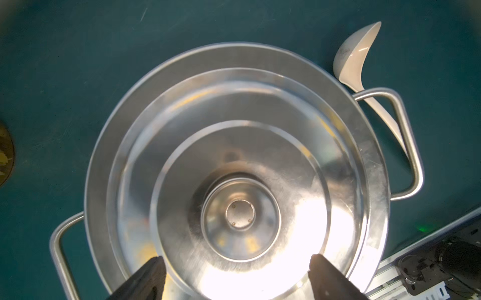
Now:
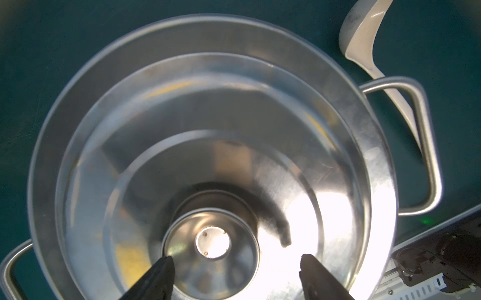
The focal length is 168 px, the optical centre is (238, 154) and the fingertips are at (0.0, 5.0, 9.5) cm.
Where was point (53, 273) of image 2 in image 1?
[95, 245]
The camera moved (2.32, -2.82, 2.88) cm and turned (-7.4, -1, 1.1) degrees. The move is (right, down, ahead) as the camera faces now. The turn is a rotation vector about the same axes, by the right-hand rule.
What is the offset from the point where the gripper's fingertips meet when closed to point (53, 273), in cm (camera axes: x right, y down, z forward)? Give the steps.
Match in image 1: (95, 245)
Lens distortion: small
With the camera's turn undone = (95, 245) rotated by (7.4, 1, -1.1) degrees = (110, 220)
Parallax in x = 110 - 53 = 57 px
Pixels from centre = 110 - 238 = -128 px
Depth = (focal length * move right - pixels from centre * move ahead) / parallax = (168 * 2.32 - (-128) * 2.88) / 57 = (389.76 - (-368.64)) / 57 = 758.4 / 57 = 13.3 cm
Right of the camera ≈ -14.7 cm
Down from the camera ≈ 8.9 cm
Offset = (right, down, depth) - fingertips = (-14.7, 8.9, 13.3) - (0.0, 5.0, 9.5) = (-14.7, 3.9, 3.8) cm
Between the fingers? no
